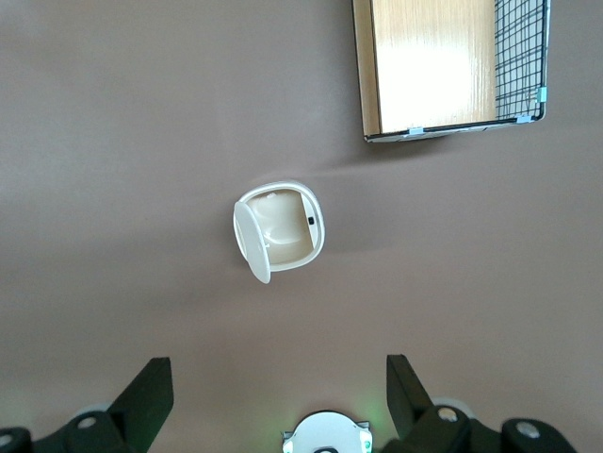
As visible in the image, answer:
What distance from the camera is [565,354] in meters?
0.741

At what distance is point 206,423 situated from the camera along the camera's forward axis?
0.777 metres

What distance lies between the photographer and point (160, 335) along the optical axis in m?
0.736

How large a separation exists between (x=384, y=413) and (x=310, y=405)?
0.160m

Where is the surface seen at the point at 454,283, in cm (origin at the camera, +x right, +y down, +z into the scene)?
(29.3, 11.1, 71.1)

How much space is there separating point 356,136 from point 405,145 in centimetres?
9.1

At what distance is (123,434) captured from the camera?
10.3 centimetres

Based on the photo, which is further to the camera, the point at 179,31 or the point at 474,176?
the point at 474,176

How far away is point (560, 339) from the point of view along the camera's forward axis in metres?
0.735

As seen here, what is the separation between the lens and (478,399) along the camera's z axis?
0.763 metres

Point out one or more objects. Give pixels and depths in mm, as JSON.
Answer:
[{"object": "lid", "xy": [249, 243], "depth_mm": 552}, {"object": "trash can", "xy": [286, 232], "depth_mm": 663}]

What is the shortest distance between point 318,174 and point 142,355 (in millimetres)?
517

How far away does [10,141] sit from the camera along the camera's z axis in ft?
2.164

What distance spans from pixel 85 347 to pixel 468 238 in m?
0.802

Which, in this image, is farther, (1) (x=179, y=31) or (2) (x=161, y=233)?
(2) (x=161, y=233)

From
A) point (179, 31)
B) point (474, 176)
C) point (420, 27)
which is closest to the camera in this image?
point (420, 27)

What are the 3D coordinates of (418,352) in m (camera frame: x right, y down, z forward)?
(0.232, 0.257, 0.742)

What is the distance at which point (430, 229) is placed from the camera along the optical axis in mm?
690
